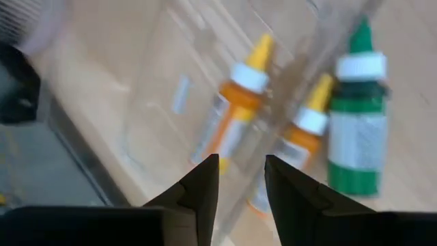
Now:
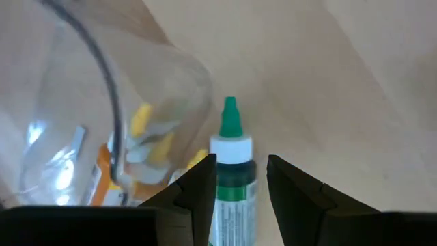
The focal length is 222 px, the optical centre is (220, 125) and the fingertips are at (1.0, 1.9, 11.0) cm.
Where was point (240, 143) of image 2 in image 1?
[368, 59]
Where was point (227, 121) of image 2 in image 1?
[357, 38]
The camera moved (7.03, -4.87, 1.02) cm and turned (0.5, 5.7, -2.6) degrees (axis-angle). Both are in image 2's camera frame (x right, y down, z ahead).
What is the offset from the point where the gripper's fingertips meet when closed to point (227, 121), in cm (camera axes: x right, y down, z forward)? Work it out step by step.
In image 1: (357, 38)
Lens distortion: small
Corrected for the turn = (357, 38) rotated by (-0.5, -5.7, 2.6) degrees = (331, 50)
Shift in x = 331 - 227 = 104 px
Pixels from centre = 331 - 220 = 111 px
Depth = (focal length * move right - pixels from centre * move ahead) / shift = (222 * 7.03 - 111 * 1.02) / 104 = (1560.66 - 113.22) / 104 = 1447.44 / 104 = 13.9 cm
Right of the camera = (x - centre x) * depth / focal length = (227 - 220) * 13.9 / 222 = 0.4 cm
Down from the camera = (y - centre y) * depth / focal length = (121 - 125) * 13.9 / 222 = -0.3 cm
From the fingertips = (right, down, depth) - fingertips = (0.4, -0.3, 13.9) - (1.0, 1.9, 11.0) = (-0.6, -2.2, 2.9) cm
Between the fingers? no
